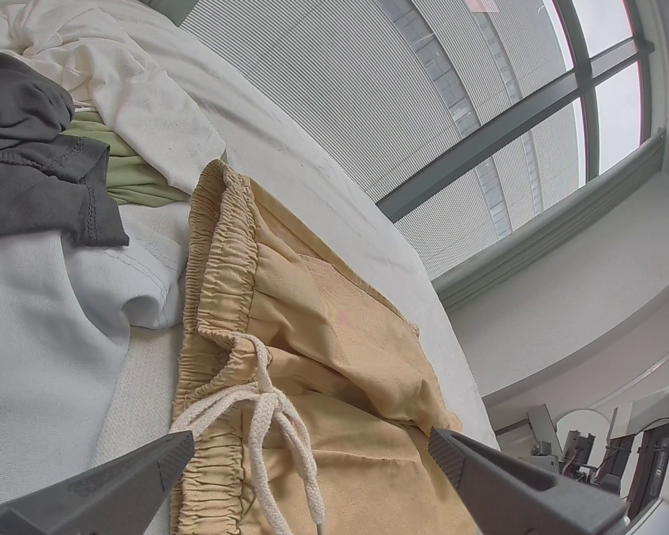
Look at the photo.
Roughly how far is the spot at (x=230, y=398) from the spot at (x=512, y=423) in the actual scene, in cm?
278 cm
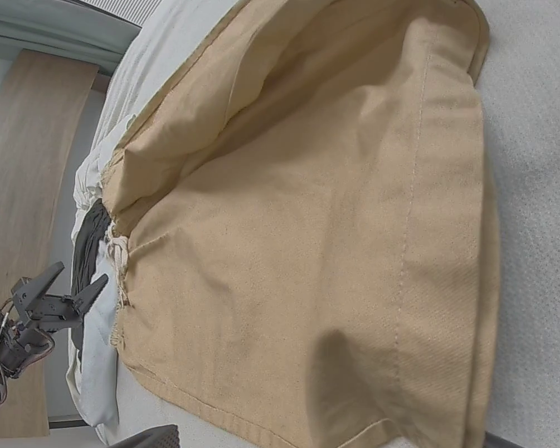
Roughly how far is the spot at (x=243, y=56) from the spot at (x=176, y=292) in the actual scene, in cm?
22 cm
